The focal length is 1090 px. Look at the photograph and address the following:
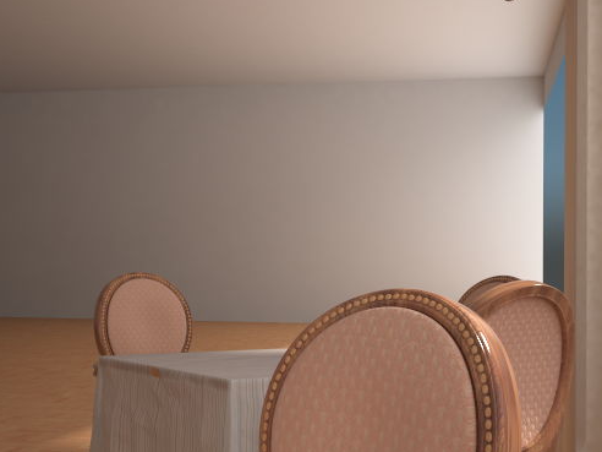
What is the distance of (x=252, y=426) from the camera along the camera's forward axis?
8.79 ft

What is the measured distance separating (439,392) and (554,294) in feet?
4.00

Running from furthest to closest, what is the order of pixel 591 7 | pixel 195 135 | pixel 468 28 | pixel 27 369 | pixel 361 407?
pixel 195 135 → pixel 468 28 → pixel 27 369 → pixel 591 7 → pixel 361 407

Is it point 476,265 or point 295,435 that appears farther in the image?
point 476,265

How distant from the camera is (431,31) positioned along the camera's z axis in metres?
14.3

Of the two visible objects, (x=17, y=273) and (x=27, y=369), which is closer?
(x=27, y=369)

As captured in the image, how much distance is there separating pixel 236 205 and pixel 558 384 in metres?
16.0

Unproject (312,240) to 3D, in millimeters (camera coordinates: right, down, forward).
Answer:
(187, 248, 18153)

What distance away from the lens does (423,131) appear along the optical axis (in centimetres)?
1792

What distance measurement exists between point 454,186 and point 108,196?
233 inches

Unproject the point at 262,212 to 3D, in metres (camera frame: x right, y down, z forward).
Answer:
(-0.66, -0.23, 18.31)

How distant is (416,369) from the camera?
52.0 inches

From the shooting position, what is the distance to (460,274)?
17.7 meters

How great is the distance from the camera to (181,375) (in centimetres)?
285

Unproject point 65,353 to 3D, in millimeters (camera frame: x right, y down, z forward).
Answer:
(-2520, 1362, 11444)

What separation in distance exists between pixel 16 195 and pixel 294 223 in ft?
16.6

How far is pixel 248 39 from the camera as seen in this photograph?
14723 mm

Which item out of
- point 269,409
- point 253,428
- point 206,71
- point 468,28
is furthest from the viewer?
point 206,71

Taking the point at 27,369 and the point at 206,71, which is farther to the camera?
the point at 206,71

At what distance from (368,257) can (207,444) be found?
15321mm

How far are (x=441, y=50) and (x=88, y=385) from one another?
8.80 meters

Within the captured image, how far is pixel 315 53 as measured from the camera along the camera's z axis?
51.4 ft

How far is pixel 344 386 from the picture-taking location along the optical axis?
139cm
